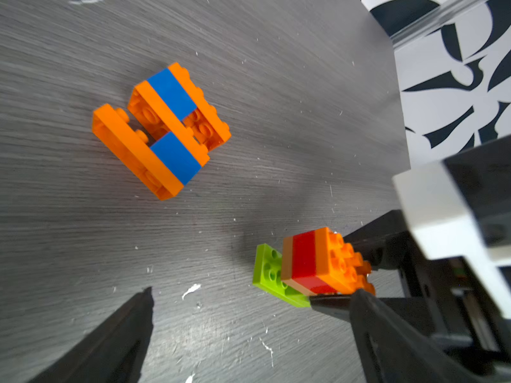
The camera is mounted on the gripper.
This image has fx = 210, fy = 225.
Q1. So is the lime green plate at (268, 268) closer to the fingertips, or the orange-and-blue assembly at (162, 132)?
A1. lime green plate

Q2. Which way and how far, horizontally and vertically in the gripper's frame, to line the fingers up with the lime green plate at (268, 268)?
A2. right 1.6 cm, down 3.9 cm

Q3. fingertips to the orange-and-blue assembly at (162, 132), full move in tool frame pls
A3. left 6.1 cm, up 4.9 cm, forward 9.3 cm

